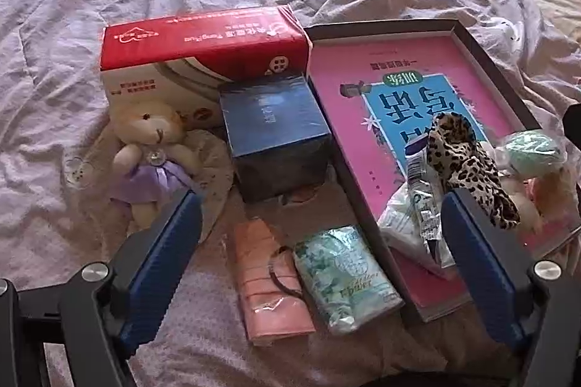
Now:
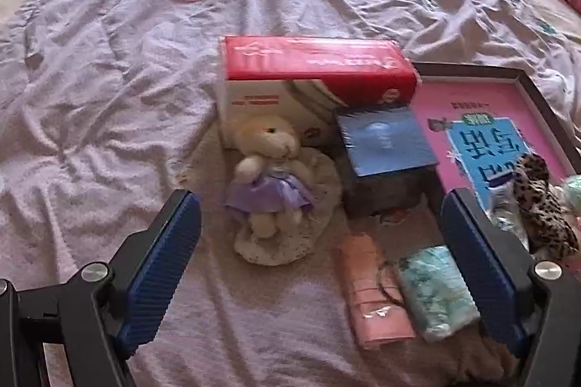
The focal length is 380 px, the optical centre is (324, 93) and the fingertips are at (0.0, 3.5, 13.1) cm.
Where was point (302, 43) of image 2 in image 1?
[185, 21]
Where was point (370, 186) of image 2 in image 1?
[253, 166]
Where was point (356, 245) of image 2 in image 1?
[250, 232]
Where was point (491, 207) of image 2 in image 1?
[407, 179]
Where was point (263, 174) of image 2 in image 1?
[141, 163]
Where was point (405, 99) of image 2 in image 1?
[297, 66]
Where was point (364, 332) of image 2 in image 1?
[253, 327]
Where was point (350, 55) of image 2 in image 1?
[232, 26]
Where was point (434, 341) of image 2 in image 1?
[340, 335]
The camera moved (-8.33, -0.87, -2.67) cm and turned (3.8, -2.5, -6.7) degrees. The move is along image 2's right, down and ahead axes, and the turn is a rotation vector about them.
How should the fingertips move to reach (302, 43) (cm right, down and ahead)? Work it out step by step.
Same point in image 1: (185, 21)
Lens distortion: too large to triangulate
Estimated depth ≈ 34.4 cm
Right of the camera = (x − centre x) × depth ÷ focal length = (302 − 324) × 34.4 ÷ 380 = -2.0 cm
Down from the camera = (y − centre y) × depth ÷ focal length = (43 − 93) × 34.4 ÷ 380 = -4.5 cm
Offset = (right, down, depth) − fingertips = (-2.0, -4.5, 34.4) − (0.0, 3.5, 13.1) = (-2.0, -8.0, 21.3) cm
Between the fingers? no
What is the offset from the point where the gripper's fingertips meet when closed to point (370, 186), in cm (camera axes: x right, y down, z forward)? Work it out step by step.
Same point in image 1: (253, 166)
Lens distortion: small
Corrected for the turn = (253, 166) rotated by (-3.8, 2.5, 6.7) degrees = (260, 184)
Shift in x = 260 − 370 = -110 px
Pixels from centre = 260 − 324 = -64 px
Depth = (focal length × move right − pixels from centre × move ahead) ÷ shift = (380 × (-8.33) − (-64) × (-2.67)) ÷ (-110) = (-3165.4 − 170.88) ÷ (-110) = -3336.28 ÷ (-110) = 30.3 cm
Right of the camera ≈ 3.8 cm
Down from the camera ≈ 7.7 cm
Offset = (right, down, depth) − fingertips = (3.8, 7.7, 30.3) − (0.0, 3.5, 13.1) = (3.8, 4.2, 17.2) cm
Between the fingers? no
